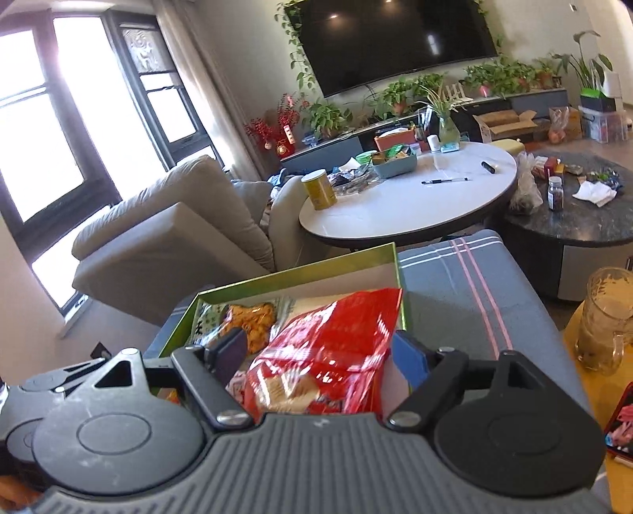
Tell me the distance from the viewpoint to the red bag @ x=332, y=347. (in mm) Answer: 185 millimeters.
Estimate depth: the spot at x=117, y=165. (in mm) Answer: 1359 millimeters.
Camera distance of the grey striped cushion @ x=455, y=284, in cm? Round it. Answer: 31 centimeters.
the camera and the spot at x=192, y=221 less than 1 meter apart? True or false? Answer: True.
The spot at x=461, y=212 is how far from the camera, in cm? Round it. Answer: 62 centimeters.
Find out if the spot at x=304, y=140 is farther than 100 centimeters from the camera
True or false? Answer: True.
